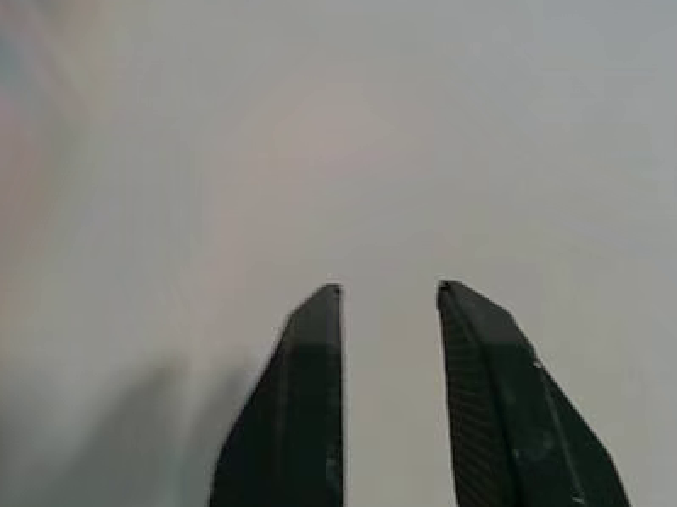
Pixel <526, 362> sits 82mm from the camera.
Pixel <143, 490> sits 160mm from the camera.
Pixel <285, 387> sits 78mm from the camera.
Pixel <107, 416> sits 168mm from the camera.
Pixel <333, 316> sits 93mm from the camera.
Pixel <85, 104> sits 206mm from the camera.
